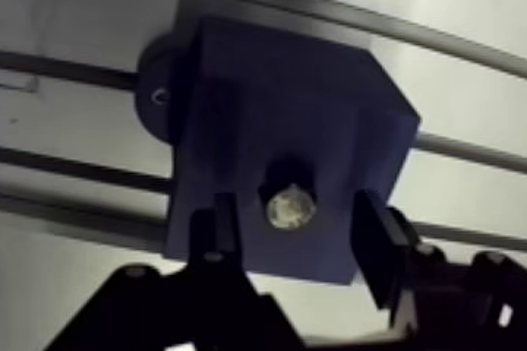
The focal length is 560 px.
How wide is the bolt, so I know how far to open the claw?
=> 16 mm
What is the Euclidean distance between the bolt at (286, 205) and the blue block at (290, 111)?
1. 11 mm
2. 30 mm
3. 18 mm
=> 2
